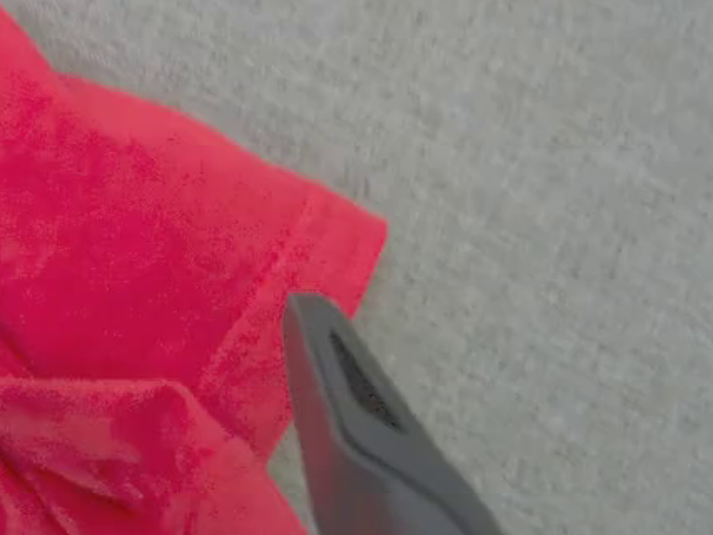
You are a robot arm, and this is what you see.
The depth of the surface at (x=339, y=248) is 16.3 cm.
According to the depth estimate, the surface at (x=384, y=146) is 17.7 cm from the camera.
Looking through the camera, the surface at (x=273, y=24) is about 17.3 cm away.
